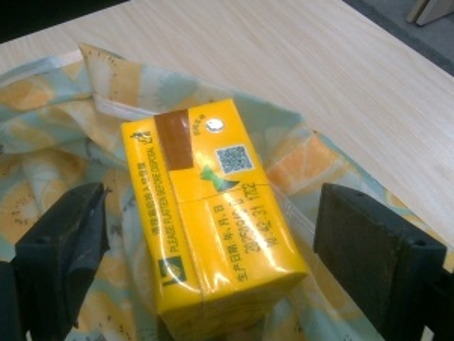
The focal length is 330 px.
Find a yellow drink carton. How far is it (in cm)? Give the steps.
Pixel: (228, 264)
Endpoints: (145, 235), (276, 206)
Apparent size = √((276 - 145)² + (235 - 206)²) = 134 px
Physical size ≈ 3.7 cm
Depth = focal length · physical size / apparent size = 330 · 3.7 / 134 = 9.1 cm
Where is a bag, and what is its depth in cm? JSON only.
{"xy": [24, 142], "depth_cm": 19.8}
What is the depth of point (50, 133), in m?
0.19
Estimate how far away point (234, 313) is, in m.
0.11
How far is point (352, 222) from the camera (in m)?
0.08
